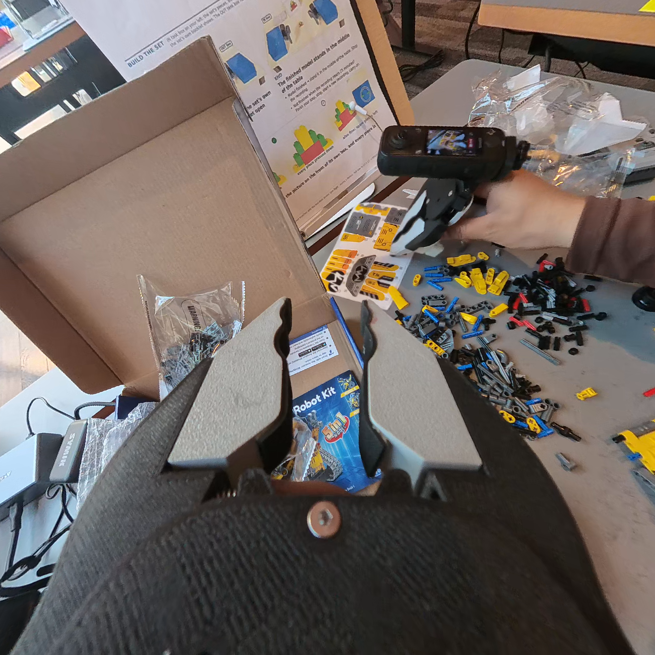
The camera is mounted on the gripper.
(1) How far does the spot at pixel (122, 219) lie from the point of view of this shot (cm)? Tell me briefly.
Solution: 30.2cm.
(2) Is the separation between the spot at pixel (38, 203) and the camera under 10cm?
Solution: No.
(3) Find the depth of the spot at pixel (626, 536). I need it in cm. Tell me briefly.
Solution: 23.6cm, roughly.
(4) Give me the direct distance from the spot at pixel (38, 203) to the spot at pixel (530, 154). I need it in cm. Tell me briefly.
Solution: 61.1cm
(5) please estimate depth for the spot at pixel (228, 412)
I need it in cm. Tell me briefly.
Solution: Depth: 7.4cm.
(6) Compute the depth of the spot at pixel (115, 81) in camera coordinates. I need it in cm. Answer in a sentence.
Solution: That's 119.9cm.
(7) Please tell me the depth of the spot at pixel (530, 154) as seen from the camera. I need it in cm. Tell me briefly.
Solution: About 39.0cm from the camera.
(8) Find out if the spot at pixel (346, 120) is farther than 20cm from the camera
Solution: Yes.
